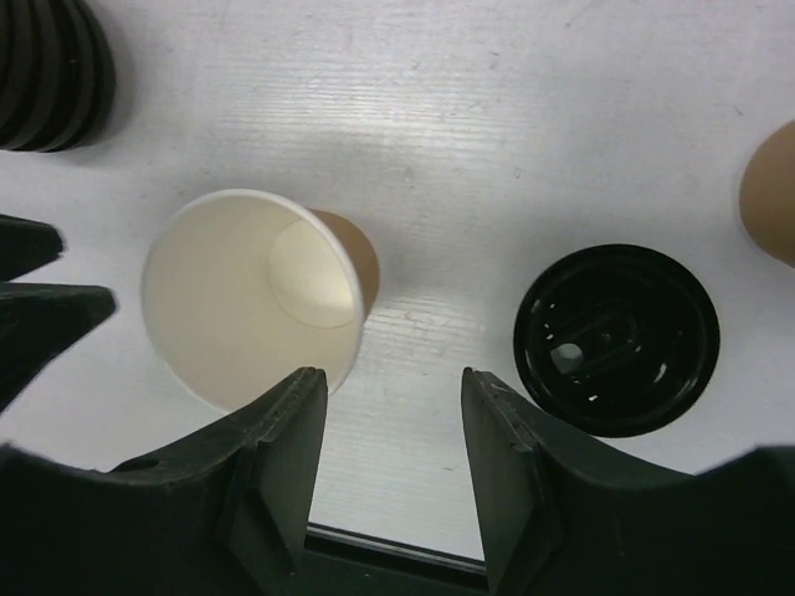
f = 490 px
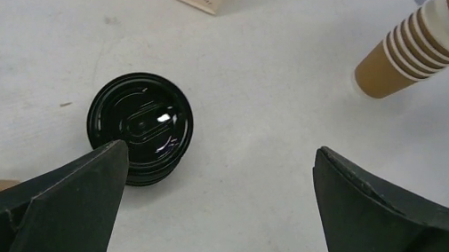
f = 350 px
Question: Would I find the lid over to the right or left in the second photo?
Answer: left

